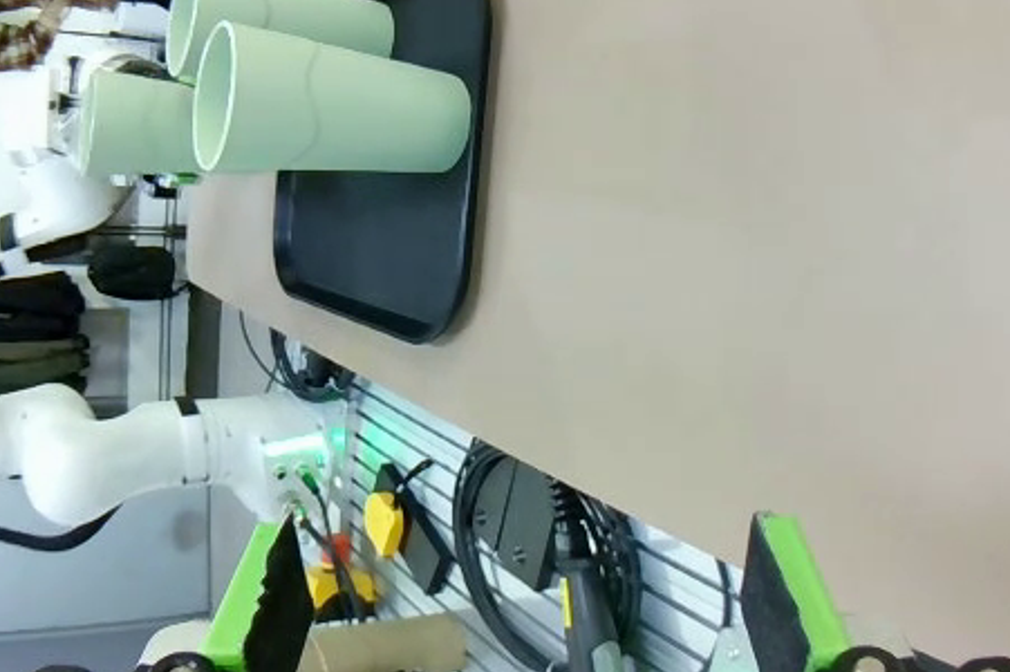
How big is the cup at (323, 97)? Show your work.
Physical size ≈ 17.3 cm
Endpoints: (195, 97), (469, 97)
Apparent size = 469 - 195 = 274 px
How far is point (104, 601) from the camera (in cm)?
414.0
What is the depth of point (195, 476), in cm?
96.2
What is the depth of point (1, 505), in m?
3.55
